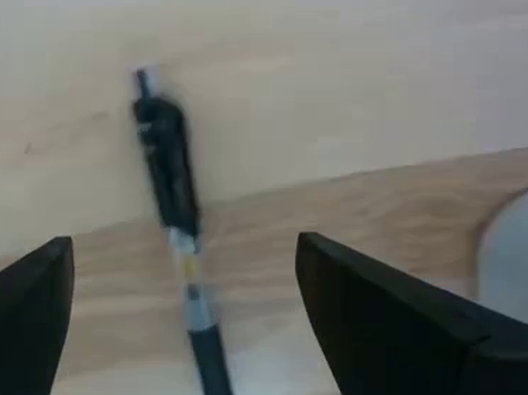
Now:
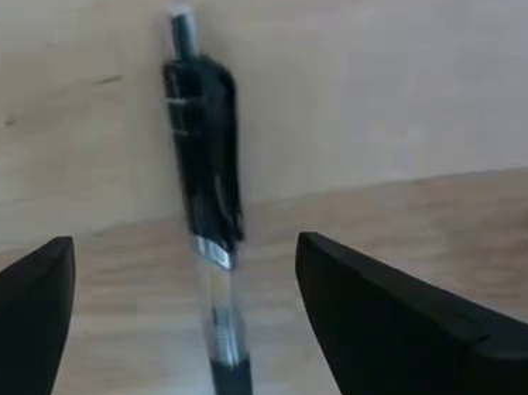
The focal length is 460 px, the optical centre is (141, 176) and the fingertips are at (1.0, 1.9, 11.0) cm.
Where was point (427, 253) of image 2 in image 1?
[356, 235]
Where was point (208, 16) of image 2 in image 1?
[168, 69]
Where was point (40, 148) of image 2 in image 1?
[51, 168]
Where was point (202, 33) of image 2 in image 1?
[162, 81]
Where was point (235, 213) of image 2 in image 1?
[194, 211]
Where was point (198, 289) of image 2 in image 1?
[174, 273]
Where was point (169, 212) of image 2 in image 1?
[148, 212]
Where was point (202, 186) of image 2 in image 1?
[167, 191]
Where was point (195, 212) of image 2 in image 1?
[164, 211]
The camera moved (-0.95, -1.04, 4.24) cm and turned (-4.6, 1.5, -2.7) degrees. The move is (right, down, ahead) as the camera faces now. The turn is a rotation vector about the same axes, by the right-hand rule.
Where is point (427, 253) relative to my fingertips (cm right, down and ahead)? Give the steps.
Same point in image 1: (356, 235)
Lens distortion: small
Without the rotation = (356, 235) rotated by (4.6, -1.5, 2.7) degrees = (338, 207)
Disparity in x = 338 - 427 = -89 px
Pixels from centre = 338 - 141 = 197 px
Depth = (focal length * move right - pixels from centre * move ahead) / disparity = (460 * (-0.95) - 197 * 4.24) / (-89) = (-437 - 835.28) / (-89) = -1272.28 / (-89) = 14.3 cm
Right of the camera = (x - centre x) * depth / focal length = (427 - 141) * 14.3 / 460 = 8.9 cm
Down from the camera = (y - centre y) * depth / focal length = (253 - 176) * 14.3 / 460 = 2.4 cm
From the fingertips = (right, down, depth) - fingertips = (8.9, 2.4, 14.3) - (1.0, 1.9, 11.0) = (7.9, 0.5, 3.3) cm
Would closing now pinch that exact spot? no
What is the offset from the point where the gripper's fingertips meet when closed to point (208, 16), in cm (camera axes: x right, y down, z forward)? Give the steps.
Same point in image 1: (168, 69)
Lens distortion: small
Without the rotation = (168, 69) rotated by (4.6, -1.5, 2.7) degrees = (162, 31)
Disparity in x = 162 - 208 = -46 px
Pixels from centre = 162 - 141 = 21 px
Depth = (focal length * move right - pixels from centre * move ahead) / disparity = (460 * (-0.95) - 21 * 4.24) / (-46) = (-437 - 89.04) / (-46) = -526.04 / (-46) = 11.4 cm
Right of the camera = (x - centre x) * depth / focal length = (208 - 141) * 11.4 / 460 = 1.7 cm
Down from the camera = (y - centre y) * depth / focal length = (16 - 176) * 11.4 / 460 = -4.0 cm
From the fingertips = (right, down, depth) - fingertips = (1.7, -4.0, 11.4) - (1.0, 1.9, 11.0) = (0.7, -5.9, 0.4) cm
Would closing now pinch that exact spot? no
